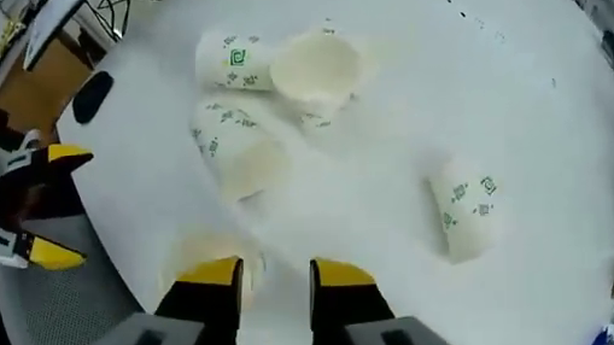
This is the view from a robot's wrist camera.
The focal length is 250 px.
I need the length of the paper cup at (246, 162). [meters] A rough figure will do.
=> About 0.09 meters.
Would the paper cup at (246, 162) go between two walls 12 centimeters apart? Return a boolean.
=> True
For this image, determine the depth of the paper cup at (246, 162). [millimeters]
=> About 206 millimeters.
